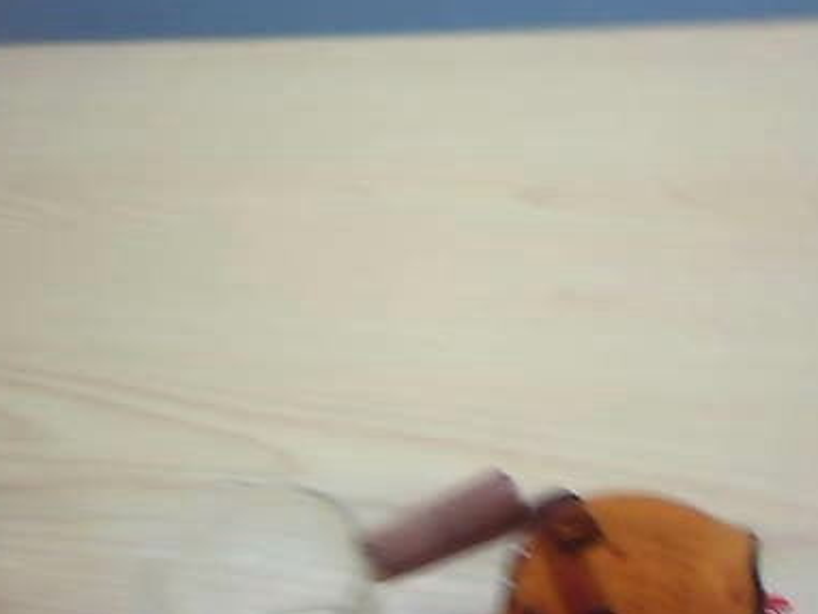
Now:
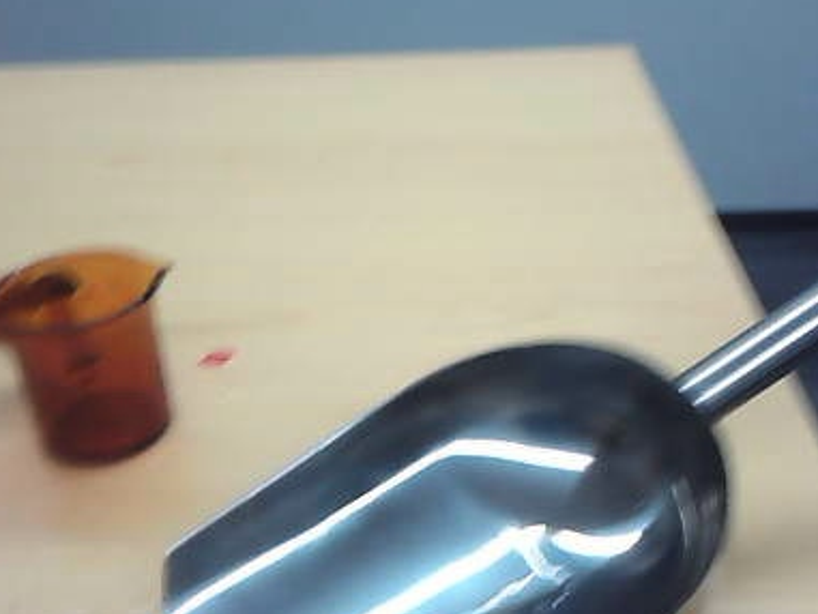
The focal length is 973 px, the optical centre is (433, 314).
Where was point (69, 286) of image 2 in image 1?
[595, 540]
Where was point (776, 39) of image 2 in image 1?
out of view
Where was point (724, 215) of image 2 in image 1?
out of view
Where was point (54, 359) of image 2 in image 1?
out of view
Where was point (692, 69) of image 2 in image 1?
out of view
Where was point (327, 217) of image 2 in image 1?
out of view
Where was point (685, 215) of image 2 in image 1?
out of view
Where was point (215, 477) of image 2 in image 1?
out of view
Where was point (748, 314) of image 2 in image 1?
out of view
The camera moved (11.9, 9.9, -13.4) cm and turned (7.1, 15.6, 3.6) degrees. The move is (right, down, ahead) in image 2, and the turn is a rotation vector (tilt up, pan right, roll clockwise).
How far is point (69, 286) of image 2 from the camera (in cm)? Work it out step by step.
Match in image 1: (595, 540)
Lens distortion: small
Corrected for the turn = (595, 540) rotated by (-7.1, -15.6, -3.6) degrees = (347, 666)
Parallax in y = 666 - 286 = 380 px
Pixels from centre = 666 - 314 = 352 px
Depth = (focal length × move down - pixels from centre × move ahead) / parallax = (973 × 9.9 - 352 × (-13.4)) / 380 = (9632.7 - (-4716.8)) / 380 = 14349.5 / 380 = 37.8 cm
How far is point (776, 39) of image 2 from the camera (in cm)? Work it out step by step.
Match in image 1: out of view, so can't triangulate
Estimated depth ≈ 178.8 cm
